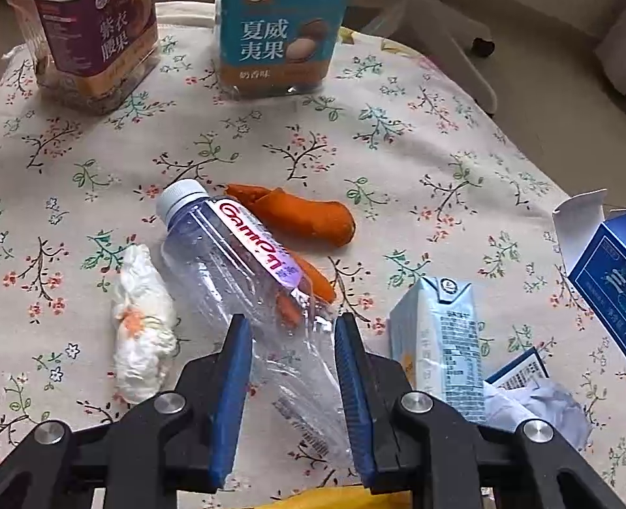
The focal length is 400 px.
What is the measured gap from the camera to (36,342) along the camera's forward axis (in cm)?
19.9

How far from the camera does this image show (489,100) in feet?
2.31

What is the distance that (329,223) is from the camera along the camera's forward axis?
259 mm

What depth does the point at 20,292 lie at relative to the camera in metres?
0.21

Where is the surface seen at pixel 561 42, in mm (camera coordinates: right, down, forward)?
(942, -767, 1137)

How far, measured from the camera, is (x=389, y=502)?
0.19 metres

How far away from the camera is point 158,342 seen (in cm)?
19.6

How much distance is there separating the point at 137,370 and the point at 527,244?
303 millimetres

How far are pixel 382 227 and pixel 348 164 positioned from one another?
0.183ft

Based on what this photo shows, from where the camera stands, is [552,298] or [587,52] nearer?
[552,298]

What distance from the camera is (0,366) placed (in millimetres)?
185

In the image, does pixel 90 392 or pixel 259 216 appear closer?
pixel 90 392

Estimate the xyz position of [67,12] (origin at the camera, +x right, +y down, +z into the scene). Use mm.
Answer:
(-157, -154, 188)

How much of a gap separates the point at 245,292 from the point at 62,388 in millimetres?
128

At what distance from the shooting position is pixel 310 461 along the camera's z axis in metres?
0.21

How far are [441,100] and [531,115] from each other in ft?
2.18

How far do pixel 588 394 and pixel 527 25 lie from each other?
135.2cm

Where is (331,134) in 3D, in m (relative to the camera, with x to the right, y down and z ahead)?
(0.016, -0.095, 0.311)

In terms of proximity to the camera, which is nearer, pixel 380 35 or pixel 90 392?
pixel 90 392

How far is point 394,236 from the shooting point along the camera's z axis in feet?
0.93

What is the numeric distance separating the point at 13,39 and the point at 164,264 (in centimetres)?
91.5

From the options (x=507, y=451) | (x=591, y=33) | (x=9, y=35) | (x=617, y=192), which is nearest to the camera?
(x=507, y=451)

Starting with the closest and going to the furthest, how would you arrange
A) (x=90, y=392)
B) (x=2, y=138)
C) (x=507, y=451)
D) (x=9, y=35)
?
(x=507, y=451) < (x=90, y=392) < (x=2, y=138) < (x=9, y=35)
